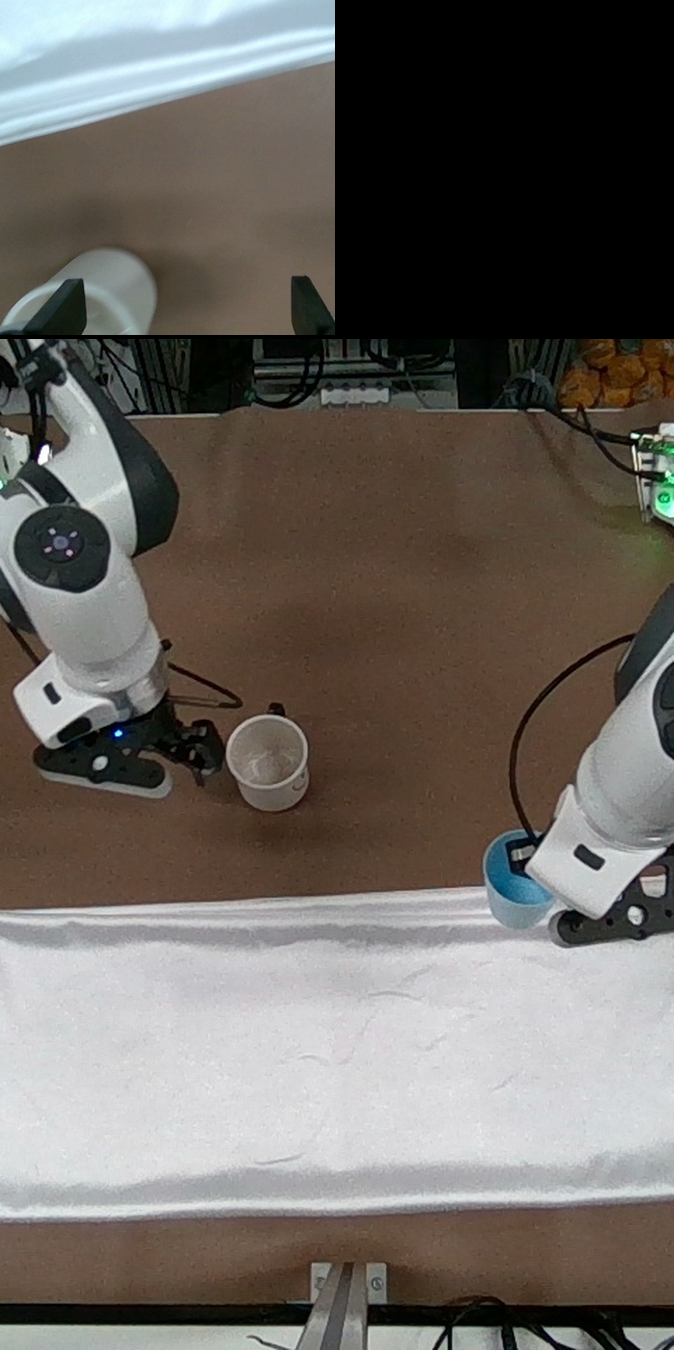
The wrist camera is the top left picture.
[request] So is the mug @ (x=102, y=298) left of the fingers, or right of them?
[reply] Looks like left.
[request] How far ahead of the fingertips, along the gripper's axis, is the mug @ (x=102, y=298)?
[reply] Close to 50 mm.
